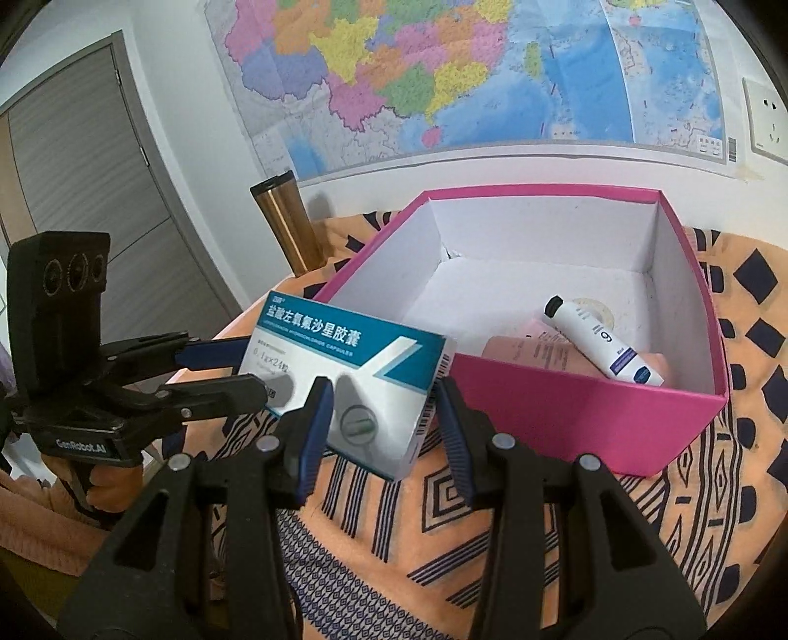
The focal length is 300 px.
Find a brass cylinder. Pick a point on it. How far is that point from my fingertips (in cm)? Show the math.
Where the fingertips would meet: at (384, 392), depth ≈ 12.9 cm
Brass cylinder: at (277, 198), depth ≈ 47.0 cm
Ahead = object depth - fingertip depth = 47.0 - 12.9 = 34.1 cm
Right of the fingertips ≈ -17.8 cm
Down from the fingertips ≈ -22.4 cm
Straight-line distance = sqrt(ahead^2 + right^2 + down^2) = sqrt(34.1^2 + (-17.8)^2 + (-22.4)^2) = 44.5 cm
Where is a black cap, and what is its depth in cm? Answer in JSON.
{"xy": [551, 307], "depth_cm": 19.6}
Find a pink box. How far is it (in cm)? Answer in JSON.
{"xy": [466, 265], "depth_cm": 38.8}
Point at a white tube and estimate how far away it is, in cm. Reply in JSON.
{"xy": [614, 356], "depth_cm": 14.6}
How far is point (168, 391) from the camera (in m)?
0.103
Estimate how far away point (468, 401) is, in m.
0.178
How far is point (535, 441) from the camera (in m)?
0.168
